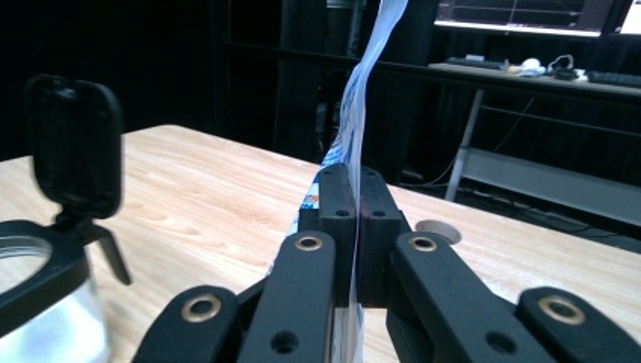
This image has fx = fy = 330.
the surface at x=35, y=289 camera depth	14.6 centimetres
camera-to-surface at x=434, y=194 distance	170.2 centimetres
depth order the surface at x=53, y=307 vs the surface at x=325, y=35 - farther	The surface at x=325, y=35
